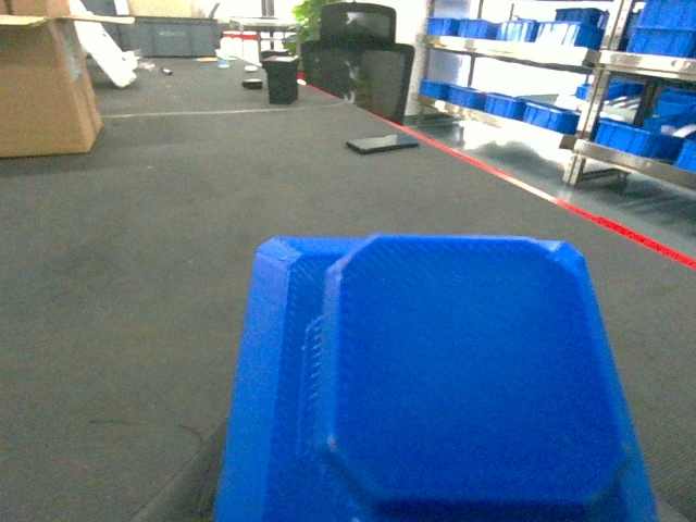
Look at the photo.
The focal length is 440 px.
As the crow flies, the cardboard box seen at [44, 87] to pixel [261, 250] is 102.1 cm.
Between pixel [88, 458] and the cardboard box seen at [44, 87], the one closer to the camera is pixel [88, 458].
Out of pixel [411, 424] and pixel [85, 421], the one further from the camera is pixel [85, 421].
